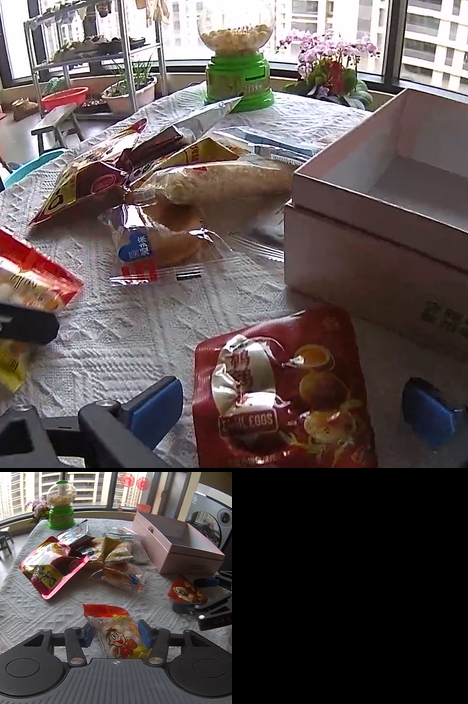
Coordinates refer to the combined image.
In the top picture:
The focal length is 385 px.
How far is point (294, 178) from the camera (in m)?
0.158
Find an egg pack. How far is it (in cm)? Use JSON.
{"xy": [285, 402], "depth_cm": 12.4}
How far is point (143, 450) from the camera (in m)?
0.069
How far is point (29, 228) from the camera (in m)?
0.252
